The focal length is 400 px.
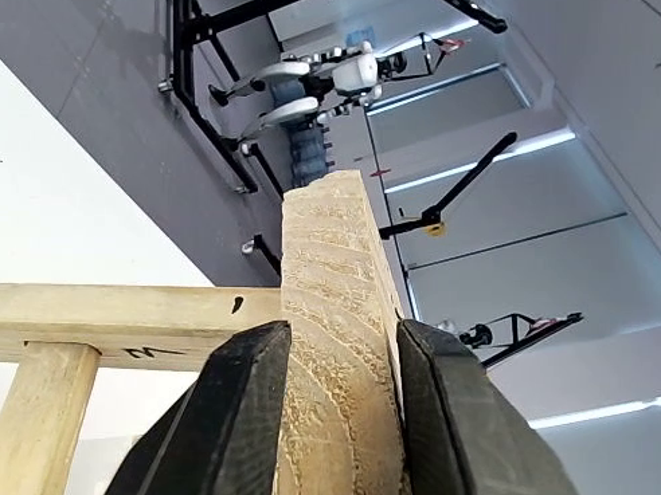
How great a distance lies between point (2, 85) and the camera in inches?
11.54

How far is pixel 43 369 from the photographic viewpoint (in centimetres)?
15.2

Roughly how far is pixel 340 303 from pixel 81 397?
10.5 cm

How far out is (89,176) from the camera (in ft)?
1.142

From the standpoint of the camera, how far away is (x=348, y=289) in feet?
0.383

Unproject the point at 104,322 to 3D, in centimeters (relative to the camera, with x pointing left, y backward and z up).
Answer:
(7.9, -14.4, -2.7)

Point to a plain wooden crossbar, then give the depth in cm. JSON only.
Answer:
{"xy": [98, 325], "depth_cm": 14.5}

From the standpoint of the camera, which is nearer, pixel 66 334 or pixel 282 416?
pixel 282 416

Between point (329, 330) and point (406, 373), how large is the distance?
0.031 meters

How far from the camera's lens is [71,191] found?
32.5cm

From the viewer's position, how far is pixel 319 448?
8.2cm

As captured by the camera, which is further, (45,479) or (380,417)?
(45,479)

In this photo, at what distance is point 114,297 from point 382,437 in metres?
0.116

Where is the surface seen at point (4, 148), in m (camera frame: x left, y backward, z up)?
(0.207, -0.280, 0.062)

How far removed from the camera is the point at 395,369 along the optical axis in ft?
0.311

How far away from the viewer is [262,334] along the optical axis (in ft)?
0.262

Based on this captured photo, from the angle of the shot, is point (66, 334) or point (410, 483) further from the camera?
point (66, 334)

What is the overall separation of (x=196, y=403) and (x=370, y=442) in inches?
1.48
